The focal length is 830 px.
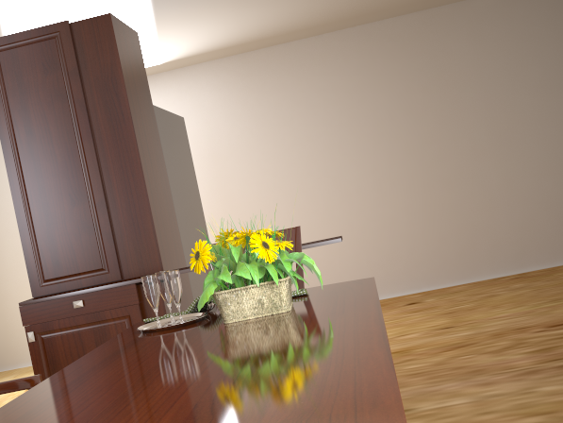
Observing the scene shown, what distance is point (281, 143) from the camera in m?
7.63

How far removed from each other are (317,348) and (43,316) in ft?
9.90

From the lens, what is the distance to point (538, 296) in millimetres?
6114

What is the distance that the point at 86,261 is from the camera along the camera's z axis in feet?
14.3

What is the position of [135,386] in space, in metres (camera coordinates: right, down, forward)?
(-0.26, 0.31, 1.49)

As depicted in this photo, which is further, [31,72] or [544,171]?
[544,171]

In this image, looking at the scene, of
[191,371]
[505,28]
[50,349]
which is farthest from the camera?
[505,28]

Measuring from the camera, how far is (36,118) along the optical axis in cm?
436

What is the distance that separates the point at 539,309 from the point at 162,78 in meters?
3.98

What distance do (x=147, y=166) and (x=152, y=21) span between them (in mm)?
1681

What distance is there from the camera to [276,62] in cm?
761

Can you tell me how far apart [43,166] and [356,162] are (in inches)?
148

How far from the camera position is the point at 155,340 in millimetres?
2054

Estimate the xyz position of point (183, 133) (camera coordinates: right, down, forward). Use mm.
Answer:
(-673, -534, 5677)

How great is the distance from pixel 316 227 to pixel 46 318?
12.3 feet

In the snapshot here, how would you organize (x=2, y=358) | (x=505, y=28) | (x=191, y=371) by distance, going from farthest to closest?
(x=2, y=358), (x=505, y=28), (x=191, y=371)

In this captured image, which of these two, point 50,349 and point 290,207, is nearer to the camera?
point 50,349

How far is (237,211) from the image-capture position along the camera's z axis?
768 cm

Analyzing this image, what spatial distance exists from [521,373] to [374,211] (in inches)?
142

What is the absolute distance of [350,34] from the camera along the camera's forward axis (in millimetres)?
7550

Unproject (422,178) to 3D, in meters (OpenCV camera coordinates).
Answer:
(1.25, -0.29, 7.53)

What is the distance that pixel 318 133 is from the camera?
299 inches

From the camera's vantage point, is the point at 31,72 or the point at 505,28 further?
the point at 505,28
